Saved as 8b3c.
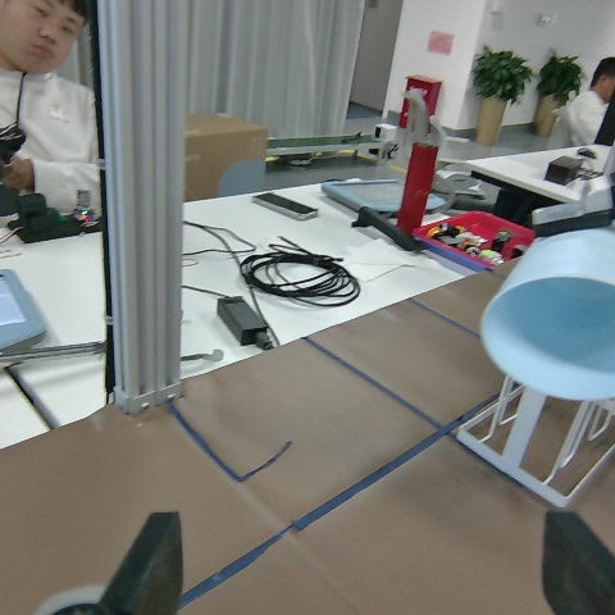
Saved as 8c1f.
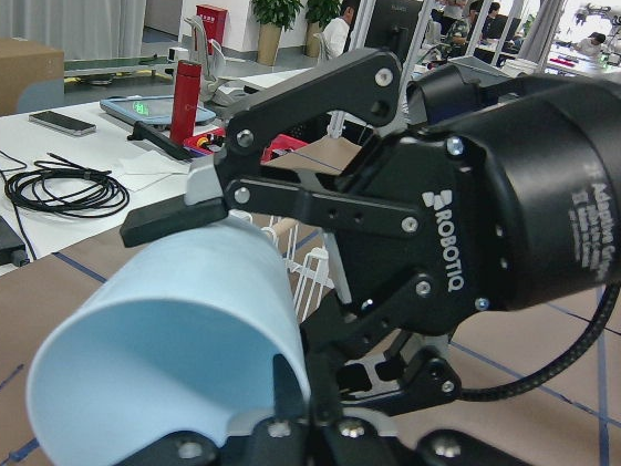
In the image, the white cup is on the left.
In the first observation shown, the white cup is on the right.
